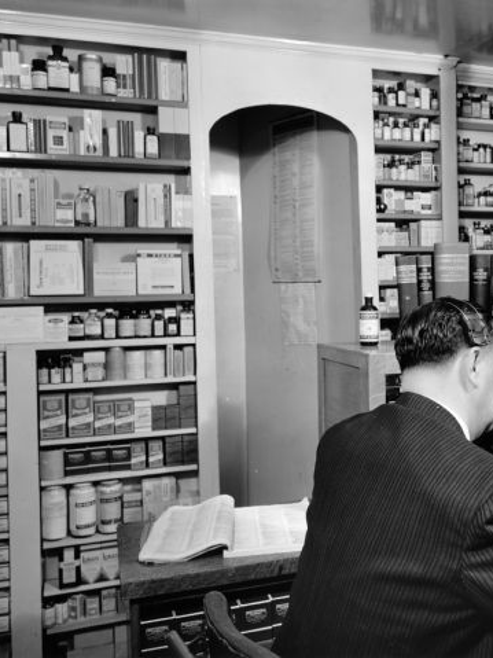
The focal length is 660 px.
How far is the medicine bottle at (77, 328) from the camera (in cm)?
368.2
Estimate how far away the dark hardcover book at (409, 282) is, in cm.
217.8
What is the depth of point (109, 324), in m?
3.740
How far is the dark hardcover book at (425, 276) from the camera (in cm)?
217.6
